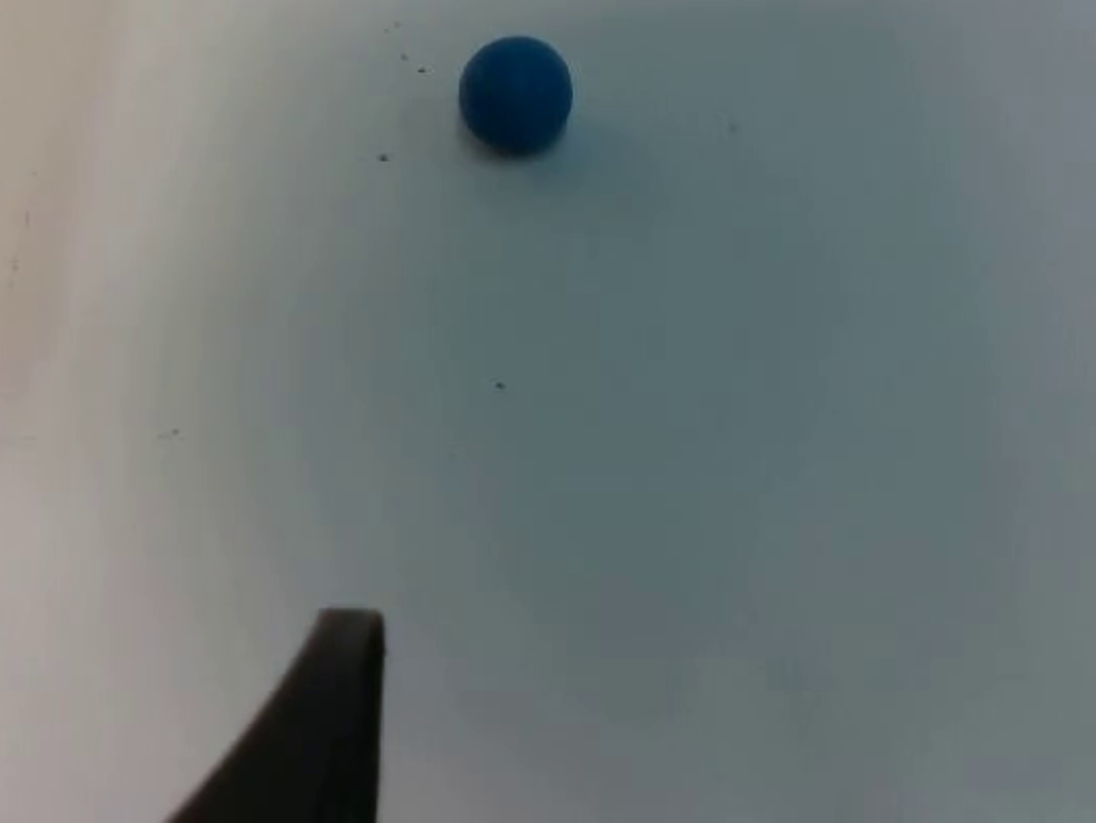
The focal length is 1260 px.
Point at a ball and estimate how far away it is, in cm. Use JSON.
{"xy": [515, 92], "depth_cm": 46.1}
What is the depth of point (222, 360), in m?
0.459
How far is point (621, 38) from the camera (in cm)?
51.3
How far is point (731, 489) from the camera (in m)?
0.404
